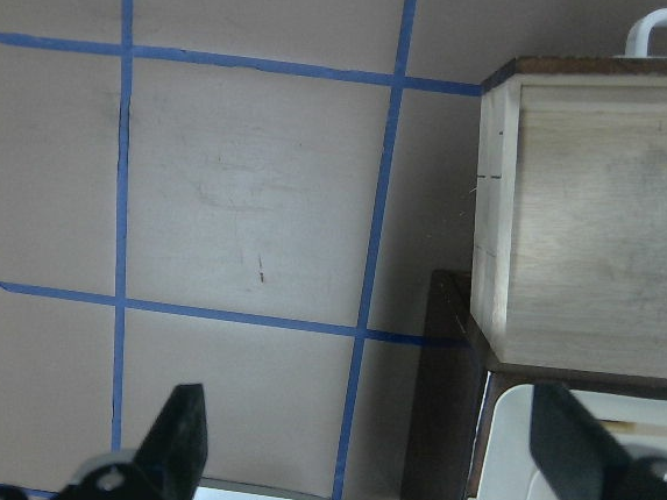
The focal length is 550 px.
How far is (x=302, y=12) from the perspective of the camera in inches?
18.06

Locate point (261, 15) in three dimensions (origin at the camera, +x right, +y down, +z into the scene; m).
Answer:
(-0.061, -0.198, 0.461)

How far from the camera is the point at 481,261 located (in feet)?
1.209

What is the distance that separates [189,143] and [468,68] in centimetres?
25.3

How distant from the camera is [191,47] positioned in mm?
469

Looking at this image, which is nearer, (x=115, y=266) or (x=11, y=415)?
(x=115, y=266)

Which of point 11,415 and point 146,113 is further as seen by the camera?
point 11,415

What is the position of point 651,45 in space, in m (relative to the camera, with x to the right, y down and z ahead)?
(0.265, -0.170, 0.456)

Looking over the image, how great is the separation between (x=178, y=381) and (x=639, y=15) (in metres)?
0.534

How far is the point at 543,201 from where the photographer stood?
37.2cm

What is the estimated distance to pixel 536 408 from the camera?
14.1 cm

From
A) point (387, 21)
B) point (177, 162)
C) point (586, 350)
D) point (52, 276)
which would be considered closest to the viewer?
point (586, 350)

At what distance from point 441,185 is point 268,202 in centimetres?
15.8

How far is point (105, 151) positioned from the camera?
49.5cm

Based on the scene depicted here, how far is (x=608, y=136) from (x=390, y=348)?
10.70 inches

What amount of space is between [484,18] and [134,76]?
0.304 m

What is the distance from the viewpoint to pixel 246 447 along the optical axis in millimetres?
567

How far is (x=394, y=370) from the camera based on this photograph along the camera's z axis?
538 millimetres

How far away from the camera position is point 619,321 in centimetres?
38.2

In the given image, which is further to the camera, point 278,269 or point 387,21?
point 278,269

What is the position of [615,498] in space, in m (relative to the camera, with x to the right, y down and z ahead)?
(0.050, 0.044, 0.096)

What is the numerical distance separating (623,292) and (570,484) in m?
0.301

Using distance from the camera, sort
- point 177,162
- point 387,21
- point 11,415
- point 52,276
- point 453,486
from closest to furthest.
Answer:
1. point 453,486
2. point 387,21
3. point 177,162
4. point 52,276
5. point 11,415
